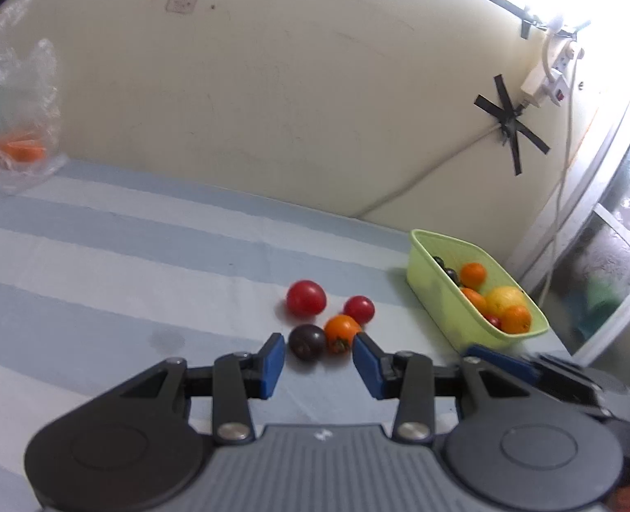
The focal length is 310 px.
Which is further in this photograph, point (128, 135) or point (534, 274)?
point (534, 274)

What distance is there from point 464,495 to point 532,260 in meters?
0.72

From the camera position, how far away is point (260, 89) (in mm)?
312

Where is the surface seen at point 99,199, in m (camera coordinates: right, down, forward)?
(-0.216, -0.058, 0.246)

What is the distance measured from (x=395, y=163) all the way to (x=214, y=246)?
0.28 metres

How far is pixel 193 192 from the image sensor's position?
1.093ft

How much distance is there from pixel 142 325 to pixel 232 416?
0.14 m

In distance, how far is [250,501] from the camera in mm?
39

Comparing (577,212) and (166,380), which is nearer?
(166,380)

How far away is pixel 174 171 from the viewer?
0.35 m

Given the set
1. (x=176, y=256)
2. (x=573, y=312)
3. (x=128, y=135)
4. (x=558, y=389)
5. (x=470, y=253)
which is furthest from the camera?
(x=573, y=312)

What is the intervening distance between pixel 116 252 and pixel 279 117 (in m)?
0.24

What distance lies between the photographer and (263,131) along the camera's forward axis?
346mm

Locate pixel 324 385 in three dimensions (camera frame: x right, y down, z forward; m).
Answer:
(0.006, 0.085, 0.188)

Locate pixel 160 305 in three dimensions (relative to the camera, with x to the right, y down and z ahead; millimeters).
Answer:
(-105, 33, 186)

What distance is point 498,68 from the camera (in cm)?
33.1

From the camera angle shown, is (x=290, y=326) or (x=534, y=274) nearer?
(x=290, y=326)

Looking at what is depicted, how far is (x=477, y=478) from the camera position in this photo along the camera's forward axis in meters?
0.04

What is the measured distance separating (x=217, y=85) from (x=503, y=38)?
0.41m

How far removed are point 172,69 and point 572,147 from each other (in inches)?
28.66

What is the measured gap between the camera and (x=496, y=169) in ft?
1.48

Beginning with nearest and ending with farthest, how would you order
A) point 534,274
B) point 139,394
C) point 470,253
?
point 139,394
point 470,253
point 534,274

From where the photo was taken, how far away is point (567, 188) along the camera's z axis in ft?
1.56
